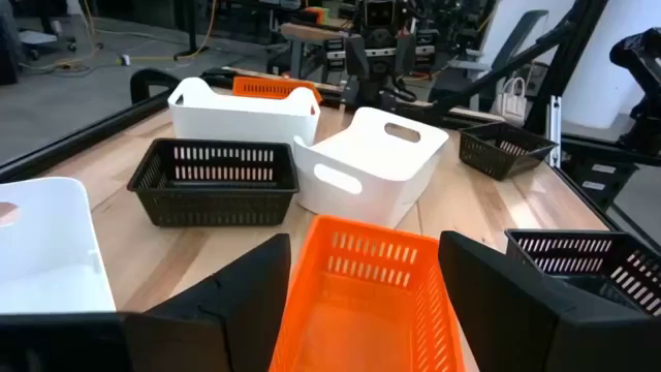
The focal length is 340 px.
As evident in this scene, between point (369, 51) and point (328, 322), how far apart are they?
443 millimetres

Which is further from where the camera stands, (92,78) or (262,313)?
(92,78)

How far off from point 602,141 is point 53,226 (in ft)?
3.331

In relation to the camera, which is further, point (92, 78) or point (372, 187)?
point (92, 78)

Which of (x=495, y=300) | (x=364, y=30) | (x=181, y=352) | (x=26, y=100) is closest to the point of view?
(x=181, y=352)

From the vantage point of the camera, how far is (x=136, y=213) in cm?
35.1

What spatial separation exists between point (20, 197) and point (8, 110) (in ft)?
10.003

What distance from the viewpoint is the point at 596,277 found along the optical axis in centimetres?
35.7

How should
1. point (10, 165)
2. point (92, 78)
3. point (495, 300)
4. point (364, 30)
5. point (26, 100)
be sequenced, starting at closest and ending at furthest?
point (495, 300) → point (10, 165) → point (364, 30) → point (26, 100) → point (92, 78)

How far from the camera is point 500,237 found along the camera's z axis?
1.360 ft

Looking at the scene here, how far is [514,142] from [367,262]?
0.550 meters

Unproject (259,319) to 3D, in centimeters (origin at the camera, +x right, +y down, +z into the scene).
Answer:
(-1.7, 3.0, 7.7)

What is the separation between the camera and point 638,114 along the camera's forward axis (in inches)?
28.72

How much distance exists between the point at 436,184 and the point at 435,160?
0.077 metres

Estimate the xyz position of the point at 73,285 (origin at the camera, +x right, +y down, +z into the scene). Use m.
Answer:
(-0.208, 0.077, 0.265)

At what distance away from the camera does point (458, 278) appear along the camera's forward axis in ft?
0.302

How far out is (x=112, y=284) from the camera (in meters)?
0.271

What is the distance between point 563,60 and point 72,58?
4413 mm

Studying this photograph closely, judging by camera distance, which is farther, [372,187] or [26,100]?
[26,100]

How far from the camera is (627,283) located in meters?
0.344

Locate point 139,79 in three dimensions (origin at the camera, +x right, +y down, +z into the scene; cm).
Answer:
(-37.4, -21.2, 64.0)

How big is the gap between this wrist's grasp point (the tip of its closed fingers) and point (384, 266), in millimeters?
209

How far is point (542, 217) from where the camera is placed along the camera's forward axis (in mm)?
475

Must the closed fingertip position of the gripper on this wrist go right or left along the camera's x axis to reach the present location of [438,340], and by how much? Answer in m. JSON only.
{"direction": "right", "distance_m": 0.062}

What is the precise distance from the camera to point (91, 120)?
2.414 m

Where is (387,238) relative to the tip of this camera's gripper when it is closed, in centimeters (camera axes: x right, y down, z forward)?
(3.8, 2.4, 18.8)

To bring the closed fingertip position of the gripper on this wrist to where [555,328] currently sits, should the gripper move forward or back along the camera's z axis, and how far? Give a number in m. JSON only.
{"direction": "back", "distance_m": 0.052}
